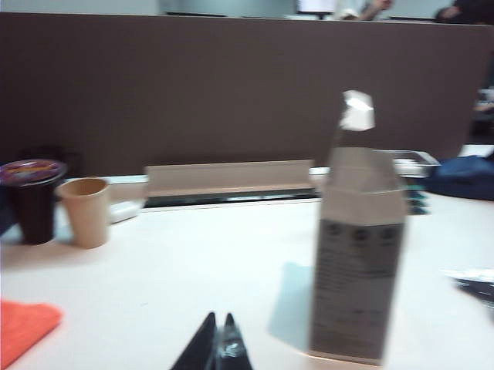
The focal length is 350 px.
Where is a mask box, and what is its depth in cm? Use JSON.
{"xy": [360, 254], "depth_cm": 30.8}
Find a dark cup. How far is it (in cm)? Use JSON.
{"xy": [31, 199], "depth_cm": 51.4}
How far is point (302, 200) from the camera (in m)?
0.74
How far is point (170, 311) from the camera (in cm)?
42.5
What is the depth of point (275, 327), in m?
0.41
